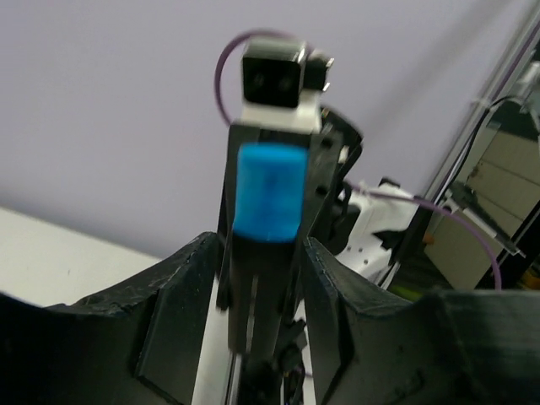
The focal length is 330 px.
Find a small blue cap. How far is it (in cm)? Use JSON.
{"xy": [271, 179], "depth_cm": 12.6}
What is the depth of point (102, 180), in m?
0.726
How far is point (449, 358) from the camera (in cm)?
3.5
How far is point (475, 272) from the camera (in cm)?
296.6
